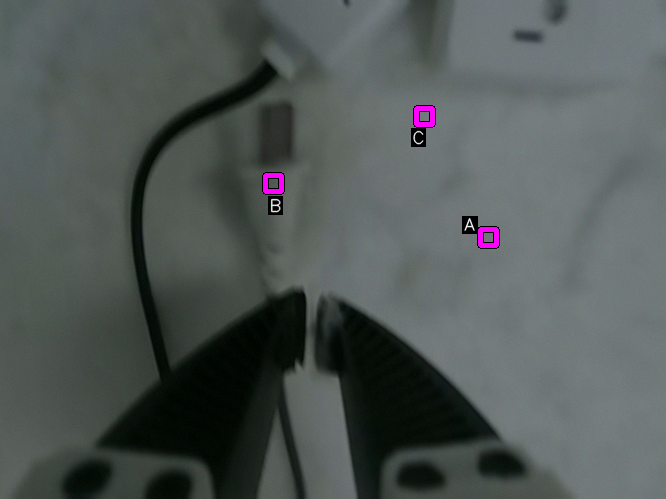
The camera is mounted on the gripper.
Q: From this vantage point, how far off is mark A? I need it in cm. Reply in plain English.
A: The camera is separated from mark A by 15.4 centimetres.
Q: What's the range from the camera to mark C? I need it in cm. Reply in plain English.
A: From where the picture was taken, mark C is about 14.8 centimetres away.
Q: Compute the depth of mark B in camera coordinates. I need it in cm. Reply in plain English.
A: From the lens, mark B is about 14.9 centimetres away.
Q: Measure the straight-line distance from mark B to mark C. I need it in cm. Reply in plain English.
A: Straight-line distance, mark B to mark C: 4.9 centimetres.
